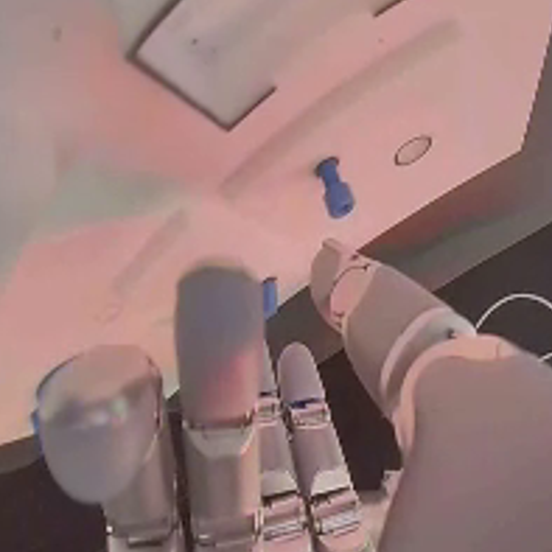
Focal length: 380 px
Please give distance of the surface at [497, 261] from the surface at [357, 96]. I need it in cm. 57.6 cm.
Please give distance of the surface at [149, 256] from the surface at [197, 169]. I need it in cm. 4.9 cm.
Please give distance of the surface at [329, 147] from the surface at [79, 236]. I need it in cm. 10.6 cm.
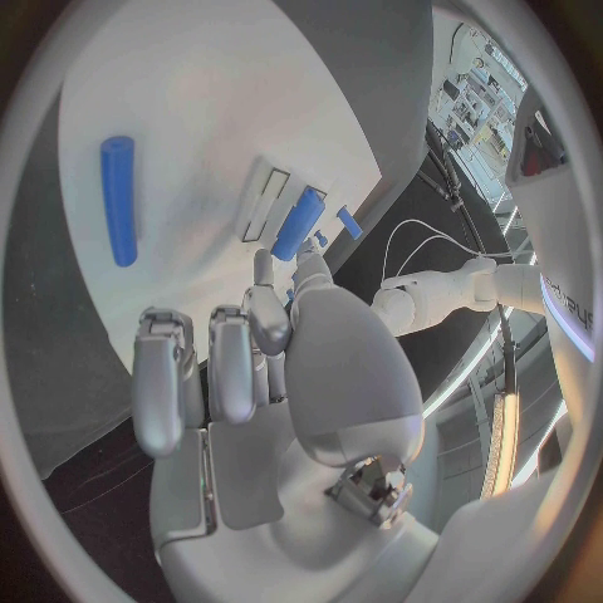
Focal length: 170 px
Please give distance of the blue cylinder at [300, 222] from the surface at [245, 256]. I need it in cm. 6.6 cm.
Please give distance of the surface at [285, 165] from the surface at [274, 226]. I need it in cm. 4.3 cm.
Please give distance of the surface at [308, 126] from the surface at [287, 189]. I need it in cm. 4.2 cm.
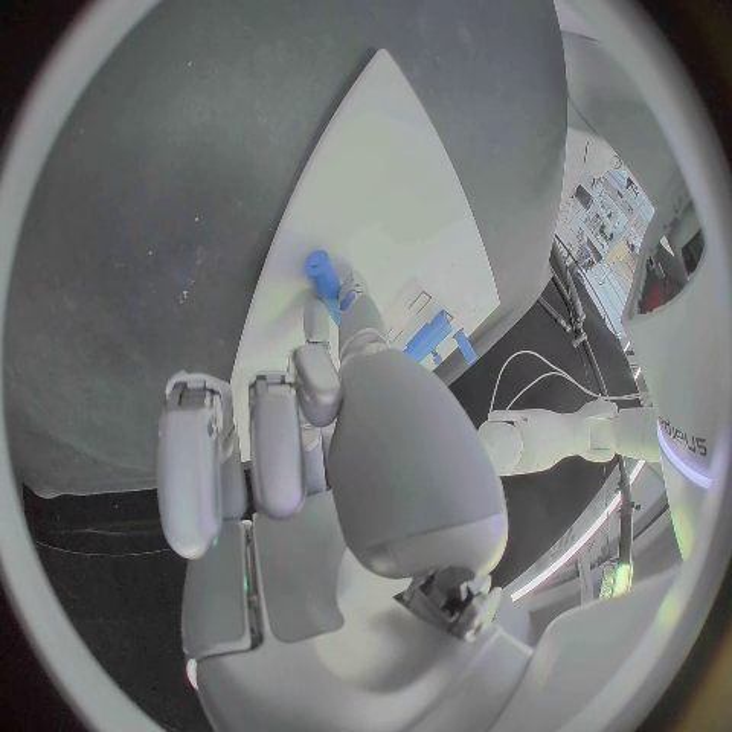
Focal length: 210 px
Please give distance of the board at [382, 183] from the surface at [203, 351]. I need it in cm. 13.8 cm.
Please give distance of the surface at [221, 333] from the surface at [287, 331]. I need it in cm. 4.5 cm.
Please give distance of the surface at [285, 307] from the surface at [194, 295]. I need it in cm. 5.6 cm.
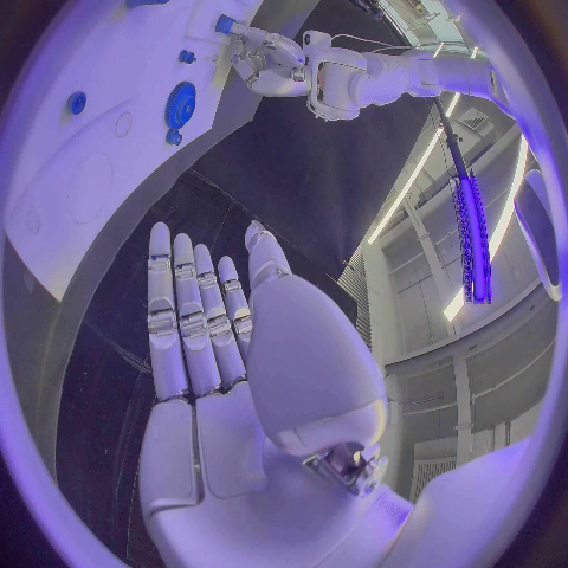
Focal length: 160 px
Please give distance of the surface at [198, 126] from the surface at [197, 239]. I need it in cm. 67.2 cm.
Please give distance of the surface at [206, 194] from the surface at [366, 195]. I need it in cm. 114.0 cm.
Please give distance of the surface at [397, 294] from the surface at [368, 302]. I need it in cm. 128.0 cm.
